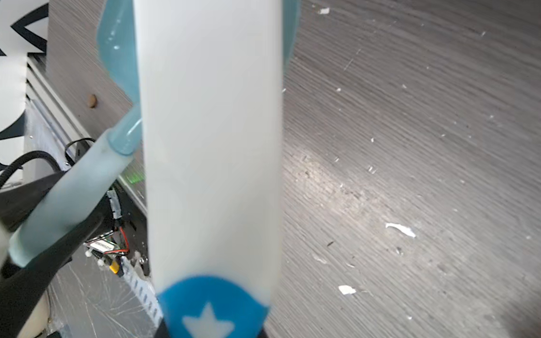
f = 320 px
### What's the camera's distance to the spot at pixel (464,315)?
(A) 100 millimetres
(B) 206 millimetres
B

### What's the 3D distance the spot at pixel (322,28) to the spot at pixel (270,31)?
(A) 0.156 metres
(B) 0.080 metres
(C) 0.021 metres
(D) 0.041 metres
A

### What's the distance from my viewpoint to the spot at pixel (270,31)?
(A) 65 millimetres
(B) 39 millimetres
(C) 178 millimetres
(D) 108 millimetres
A

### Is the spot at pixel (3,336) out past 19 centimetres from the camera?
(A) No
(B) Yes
A

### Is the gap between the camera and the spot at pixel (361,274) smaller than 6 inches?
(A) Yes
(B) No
B

